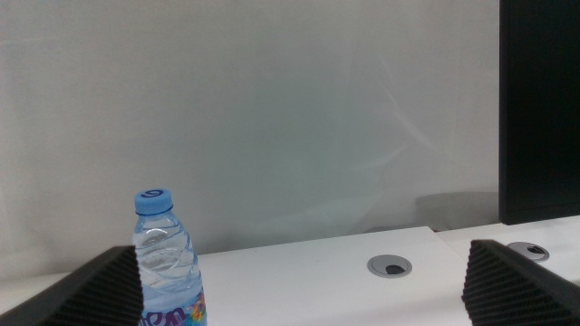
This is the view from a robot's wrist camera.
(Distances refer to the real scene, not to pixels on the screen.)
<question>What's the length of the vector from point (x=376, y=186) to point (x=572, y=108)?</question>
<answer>Approximately 0.30 meters</answer>
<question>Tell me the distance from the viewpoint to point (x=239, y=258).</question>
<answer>Approximately 0.56 meters</answer>
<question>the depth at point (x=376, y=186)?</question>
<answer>Approximately 0.66 meters</answer>
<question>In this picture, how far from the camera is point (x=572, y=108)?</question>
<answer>Approximately 0.42 meters</answer>
